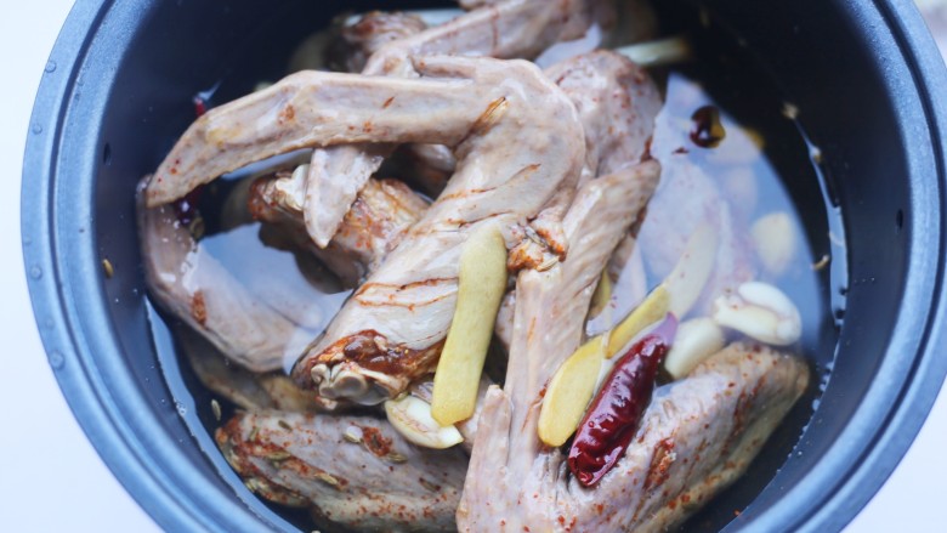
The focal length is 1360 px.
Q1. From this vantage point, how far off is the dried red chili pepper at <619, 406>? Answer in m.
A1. 0.372 meters

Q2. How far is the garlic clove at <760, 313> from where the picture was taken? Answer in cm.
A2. 40.3 centimeters

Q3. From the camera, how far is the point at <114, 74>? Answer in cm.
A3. 36.1 centimeters

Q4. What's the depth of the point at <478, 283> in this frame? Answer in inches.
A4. 14.7 inches

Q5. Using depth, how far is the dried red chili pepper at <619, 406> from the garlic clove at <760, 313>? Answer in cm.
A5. 6.0 centimeters

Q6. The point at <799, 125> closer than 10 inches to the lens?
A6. no

